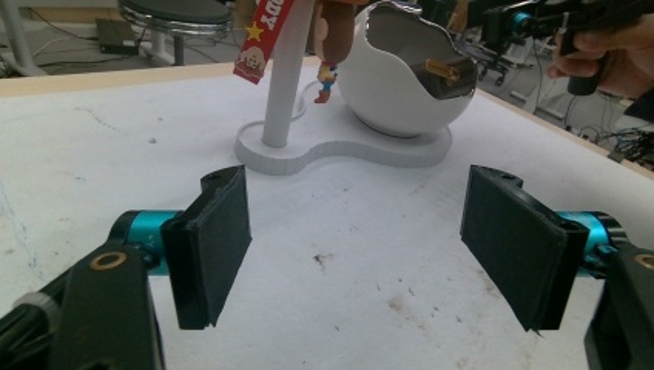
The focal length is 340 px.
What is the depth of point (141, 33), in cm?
193.1
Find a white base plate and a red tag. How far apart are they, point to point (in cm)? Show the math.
White base plate: pixel (327, 134), depth ≈ 29.7 cm
Red tag: pixel (253, 57), depth ≈ 20.9 cm
Difference in the image plane ≈ 5.8 cm
Depth difference = 29.7 − 20.9 = 8.8 cm
Distance = √(difference in the image plane² + depth difference²) = √(5.8² + 8.8²) = 10.5 cm
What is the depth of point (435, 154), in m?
0.323
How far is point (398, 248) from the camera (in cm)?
22.5
